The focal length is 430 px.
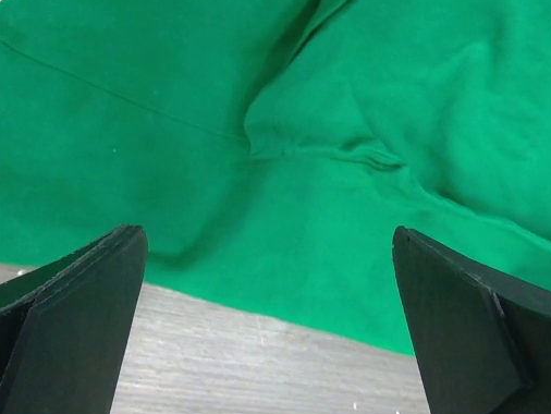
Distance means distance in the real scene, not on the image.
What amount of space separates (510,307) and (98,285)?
0.095 metres

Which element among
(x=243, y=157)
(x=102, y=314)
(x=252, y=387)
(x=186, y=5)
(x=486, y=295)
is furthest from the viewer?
(x=252, y=387)

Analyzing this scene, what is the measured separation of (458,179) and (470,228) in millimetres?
35

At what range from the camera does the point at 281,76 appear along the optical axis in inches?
8.00

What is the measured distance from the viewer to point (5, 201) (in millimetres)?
184

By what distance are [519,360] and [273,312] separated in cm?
16.3

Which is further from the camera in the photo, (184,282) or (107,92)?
(184,282)

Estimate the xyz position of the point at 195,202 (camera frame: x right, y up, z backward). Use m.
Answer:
(-0.038, 0.002, -0.206)

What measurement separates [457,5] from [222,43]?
11.1 centimetres

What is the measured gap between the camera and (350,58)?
0.211 metres

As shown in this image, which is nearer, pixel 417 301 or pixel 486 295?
pixel 486 295

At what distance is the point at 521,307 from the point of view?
78 mm

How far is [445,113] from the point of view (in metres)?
0.246

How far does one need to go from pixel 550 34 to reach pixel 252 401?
0.838 feet

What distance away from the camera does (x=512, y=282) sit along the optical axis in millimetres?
95

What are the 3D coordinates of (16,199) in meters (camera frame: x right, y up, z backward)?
(-0.112, 0.003, -0.185)

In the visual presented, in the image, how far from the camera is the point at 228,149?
20.7 cm

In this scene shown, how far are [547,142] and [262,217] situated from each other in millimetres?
205

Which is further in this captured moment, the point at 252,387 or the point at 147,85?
the point at 252,387

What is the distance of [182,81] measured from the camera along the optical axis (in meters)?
0.190

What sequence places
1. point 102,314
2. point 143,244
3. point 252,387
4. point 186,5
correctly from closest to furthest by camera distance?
point 102,314
point 143,244
point 186,5
point 252,387

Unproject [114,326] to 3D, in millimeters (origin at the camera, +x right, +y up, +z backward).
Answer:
(-46, -34, -123)

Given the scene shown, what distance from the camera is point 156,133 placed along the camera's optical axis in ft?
0.649
